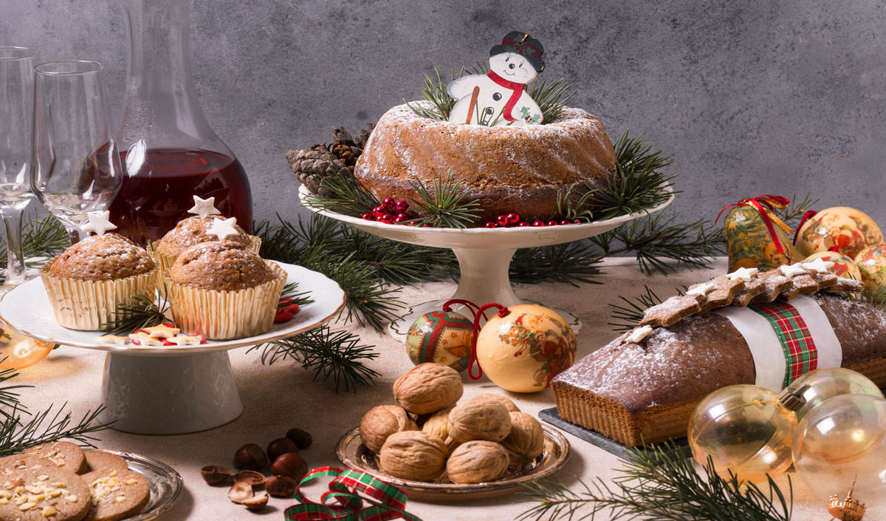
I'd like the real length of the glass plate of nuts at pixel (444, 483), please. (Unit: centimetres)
approximately 14.1 cm
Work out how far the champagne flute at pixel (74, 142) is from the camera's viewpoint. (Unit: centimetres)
approximately 105.2 cm
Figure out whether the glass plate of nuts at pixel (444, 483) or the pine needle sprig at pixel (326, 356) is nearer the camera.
the glass plate of nuts
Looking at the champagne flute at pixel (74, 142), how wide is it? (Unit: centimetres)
approximately 5.9 cm
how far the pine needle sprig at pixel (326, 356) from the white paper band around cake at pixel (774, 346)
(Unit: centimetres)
approximately 33.9 cm
